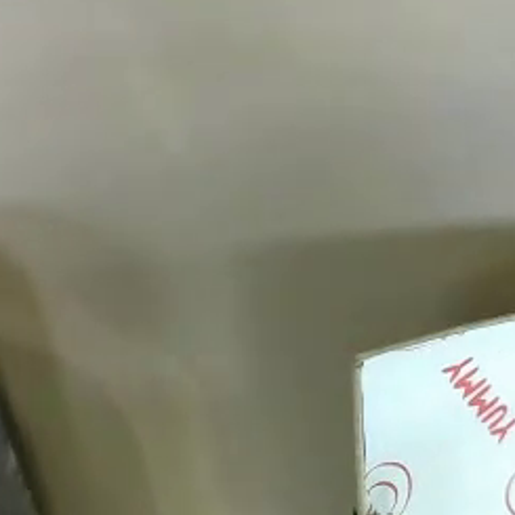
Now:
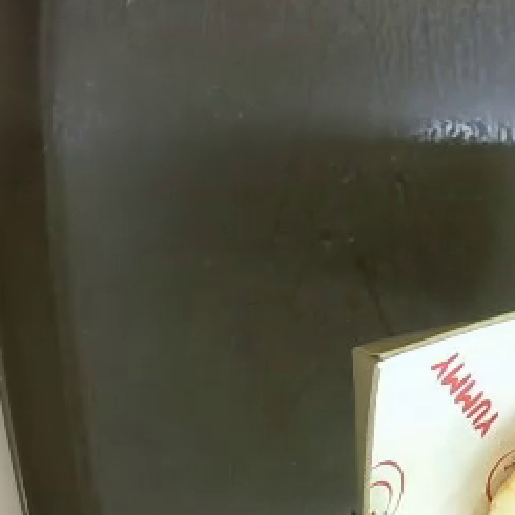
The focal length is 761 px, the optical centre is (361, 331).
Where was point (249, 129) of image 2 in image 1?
out of view
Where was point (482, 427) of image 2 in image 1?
moved
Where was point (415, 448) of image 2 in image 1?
moved
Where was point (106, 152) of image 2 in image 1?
out of view
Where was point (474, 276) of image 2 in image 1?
out of view
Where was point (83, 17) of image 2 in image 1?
out of view
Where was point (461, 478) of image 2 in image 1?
moved
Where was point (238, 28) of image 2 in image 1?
out of view
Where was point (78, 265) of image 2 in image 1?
out of view
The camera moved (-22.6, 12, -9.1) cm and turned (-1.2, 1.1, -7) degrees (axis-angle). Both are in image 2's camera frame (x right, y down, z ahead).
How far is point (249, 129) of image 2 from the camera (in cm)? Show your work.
Same point in image 1: out of view, so can't triangulate
Estimated depth: about 26.9 cm
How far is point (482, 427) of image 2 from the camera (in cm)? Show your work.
Same point in image 1: it moved, so can't triangulate
Estimated depth: about 15.0 cm
